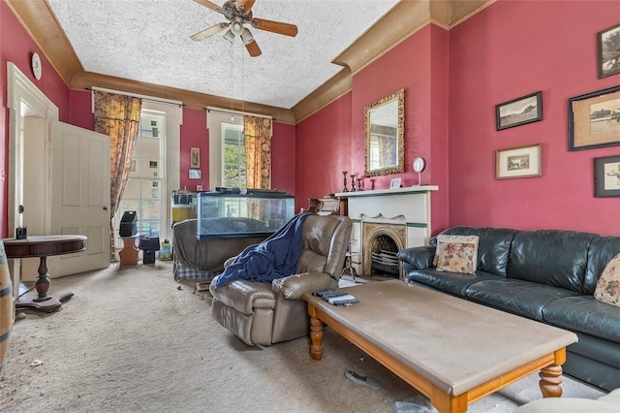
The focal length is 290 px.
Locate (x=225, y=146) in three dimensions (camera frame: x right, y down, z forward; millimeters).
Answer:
(-1855, -1304, 6254)

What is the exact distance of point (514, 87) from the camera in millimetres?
2857

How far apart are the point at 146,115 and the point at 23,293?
12.0 feet

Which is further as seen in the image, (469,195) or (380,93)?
(380,93)

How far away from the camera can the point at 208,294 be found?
329 centimetres

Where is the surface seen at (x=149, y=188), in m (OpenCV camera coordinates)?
(-3.15, -0.35, 5.62)

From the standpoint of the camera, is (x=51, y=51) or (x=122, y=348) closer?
(x=122, y=348)

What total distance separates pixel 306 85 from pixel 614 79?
4.32 meters

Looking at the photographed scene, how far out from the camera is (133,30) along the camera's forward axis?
3.75m

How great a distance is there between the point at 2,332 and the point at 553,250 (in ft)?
10.3

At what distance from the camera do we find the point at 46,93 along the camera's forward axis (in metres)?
3.93

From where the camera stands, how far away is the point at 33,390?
1.57m

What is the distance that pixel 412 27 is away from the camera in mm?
3502

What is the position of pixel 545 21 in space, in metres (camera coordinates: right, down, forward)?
(2.16, -1.69, 2.61)

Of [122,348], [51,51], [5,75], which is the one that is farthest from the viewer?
[51,51]

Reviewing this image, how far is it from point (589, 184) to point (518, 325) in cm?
177

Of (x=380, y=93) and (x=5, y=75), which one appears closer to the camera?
(x=5, y=75)

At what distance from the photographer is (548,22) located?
259 cm

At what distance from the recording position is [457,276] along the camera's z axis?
245cm

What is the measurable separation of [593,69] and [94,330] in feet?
15.1

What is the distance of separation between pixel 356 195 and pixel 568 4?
2863 millimetres

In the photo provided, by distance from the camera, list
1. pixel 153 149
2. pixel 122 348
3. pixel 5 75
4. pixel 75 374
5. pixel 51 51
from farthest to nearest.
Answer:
pixel 153 149, pixel 51 51, pixel 5 75, pixel 122 348, pixel 75 374

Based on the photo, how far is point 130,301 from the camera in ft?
10.0
